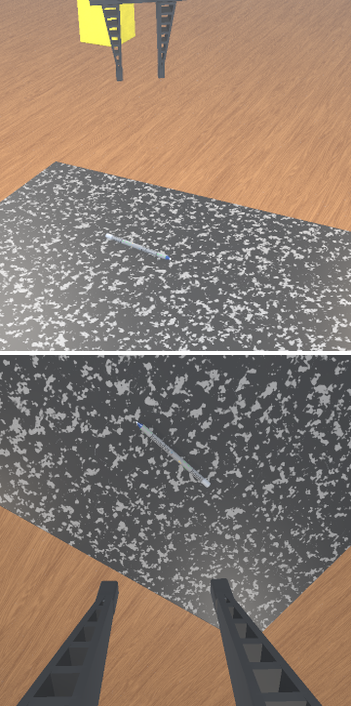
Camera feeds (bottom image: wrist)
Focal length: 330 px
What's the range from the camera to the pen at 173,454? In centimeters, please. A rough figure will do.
40 centimetres

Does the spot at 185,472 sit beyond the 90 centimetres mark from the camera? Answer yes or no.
No

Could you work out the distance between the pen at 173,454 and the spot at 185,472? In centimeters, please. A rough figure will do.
3 centimetres

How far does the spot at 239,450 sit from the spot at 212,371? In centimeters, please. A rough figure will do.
10 centimetres

